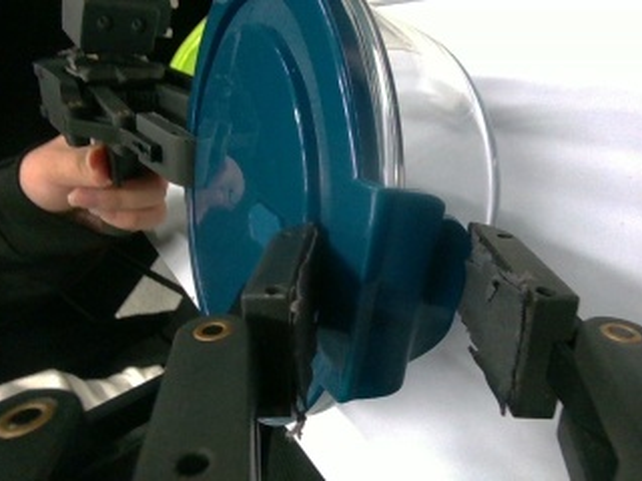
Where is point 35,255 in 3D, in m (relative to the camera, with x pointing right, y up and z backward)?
(-0.220, -0.012, -0.349)

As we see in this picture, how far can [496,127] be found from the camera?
0.196 metres

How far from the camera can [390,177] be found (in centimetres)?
9.0

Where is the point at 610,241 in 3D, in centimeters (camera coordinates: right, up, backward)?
(9.8, 0.0, -14.1)

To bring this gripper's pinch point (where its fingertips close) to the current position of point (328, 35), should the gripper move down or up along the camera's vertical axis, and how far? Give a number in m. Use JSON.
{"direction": "up", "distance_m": 0.049}

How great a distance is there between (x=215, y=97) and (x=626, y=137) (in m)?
0.158

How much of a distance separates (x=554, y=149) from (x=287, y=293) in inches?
5.85

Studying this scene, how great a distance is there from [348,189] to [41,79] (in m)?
0.235

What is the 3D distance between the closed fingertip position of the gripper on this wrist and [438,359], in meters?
0.073

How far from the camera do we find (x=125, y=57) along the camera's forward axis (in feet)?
0.867

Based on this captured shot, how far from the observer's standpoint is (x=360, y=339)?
89 millimetres

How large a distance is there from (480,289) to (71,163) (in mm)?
259

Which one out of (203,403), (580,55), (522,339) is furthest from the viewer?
(580,55)

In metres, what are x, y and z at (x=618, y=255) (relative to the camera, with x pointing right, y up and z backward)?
(0.098, -0.005, -0.137)

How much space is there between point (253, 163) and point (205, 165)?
6.1cm

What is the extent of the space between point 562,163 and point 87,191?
262 millimetres

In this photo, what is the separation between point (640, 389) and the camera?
0.177ft

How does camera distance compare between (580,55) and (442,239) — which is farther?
(580,55)

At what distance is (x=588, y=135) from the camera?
0.163 meters

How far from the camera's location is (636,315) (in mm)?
126

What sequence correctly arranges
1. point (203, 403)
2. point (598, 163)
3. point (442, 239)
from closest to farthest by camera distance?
1. point (203, 403)
2. point (442, 239)
3. point (598, 163)

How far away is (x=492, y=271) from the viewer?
0.085 metres

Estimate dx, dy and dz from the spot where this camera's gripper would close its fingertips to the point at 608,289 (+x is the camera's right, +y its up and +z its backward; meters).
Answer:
(0.078, -0.010, -0.023)

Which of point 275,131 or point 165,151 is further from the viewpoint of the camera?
point 165,151

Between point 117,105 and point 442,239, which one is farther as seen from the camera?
point 117,105

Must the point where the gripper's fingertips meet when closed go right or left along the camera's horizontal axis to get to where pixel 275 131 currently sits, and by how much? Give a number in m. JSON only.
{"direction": "left", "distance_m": 0.028}

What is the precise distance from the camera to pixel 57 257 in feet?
1.181
